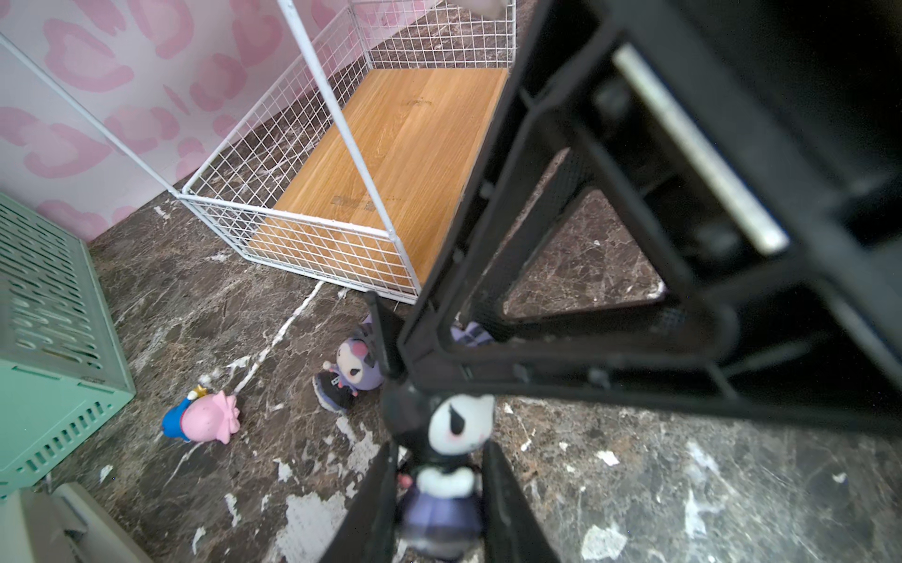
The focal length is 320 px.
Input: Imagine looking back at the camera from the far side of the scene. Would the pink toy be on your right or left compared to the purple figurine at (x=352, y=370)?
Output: right
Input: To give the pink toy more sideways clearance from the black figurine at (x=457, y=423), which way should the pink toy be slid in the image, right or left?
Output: left
